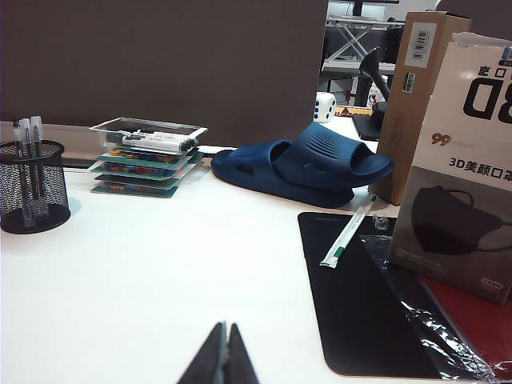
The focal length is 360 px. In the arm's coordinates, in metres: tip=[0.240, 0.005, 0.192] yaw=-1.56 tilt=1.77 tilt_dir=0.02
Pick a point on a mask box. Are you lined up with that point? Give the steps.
Mask box: at (464, 160)
Spot straight below the gripper: below the picture
Offset right in the picture ≈ 0.204 m
Offset up in the picture ≈ 0.272 m
Picture right, in the arm's axes = (cos(yaw), sin(yaw)) = (cos(-1.56), sin(-1.56)) = (0.011, -1.000)
Picture up, in the arm's axes = (-sin(yaw), cos(yaw)) = (1.000, 0.011)
Move = offset right × picture right + offset up × picture up = 0.204 × (0.011, -1.000) + 0.272 × (1.000, 0.011) = (0.274, -0.201) m
Goal = tip + move = (0.240, 0.005) + (0.274, -0.201) = (0.514, -0.196) m
Distance to move = √(0.274² + (-0.201)²) = 0.340 m
Lined up (within 0.02 m)? 0.340 ≥ 0.02, so no
